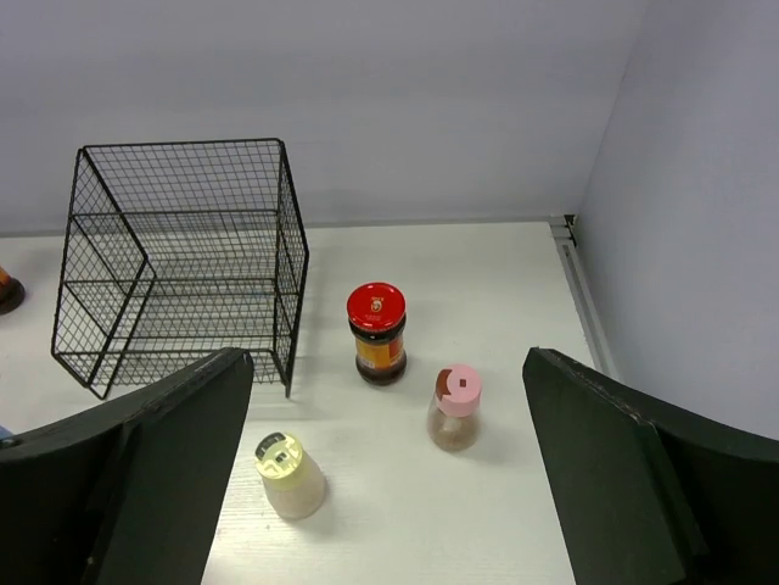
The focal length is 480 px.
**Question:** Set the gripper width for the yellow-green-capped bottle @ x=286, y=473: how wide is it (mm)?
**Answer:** approx. 52 millimeters

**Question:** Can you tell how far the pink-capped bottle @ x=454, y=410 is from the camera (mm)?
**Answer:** approx. 496 millimeters

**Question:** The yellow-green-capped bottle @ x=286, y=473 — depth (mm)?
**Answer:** approx. 445 millimeters

